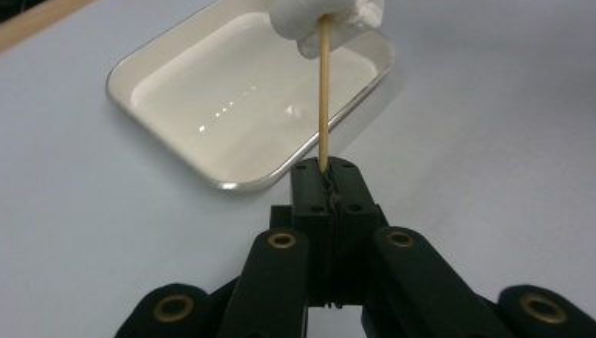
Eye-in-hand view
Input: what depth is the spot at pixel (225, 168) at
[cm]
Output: Depth: 19.5 cm.
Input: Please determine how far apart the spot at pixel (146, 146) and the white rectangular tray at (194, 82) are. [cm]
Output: Approximately 5.9 cm.
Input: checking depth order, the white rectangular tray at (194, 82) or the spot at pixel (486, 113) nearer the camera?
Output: Closer: the spot at pixel (486, 113)
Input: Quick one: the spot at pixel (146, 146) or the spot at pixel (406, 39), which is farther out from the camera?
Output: That's the spot at pixel (406, 39).
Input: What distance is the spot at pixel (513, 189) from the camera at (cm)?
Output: I'd say 17.5 cm.
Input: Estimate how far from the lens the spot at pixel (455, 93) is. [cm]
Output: About 21.5 cm.
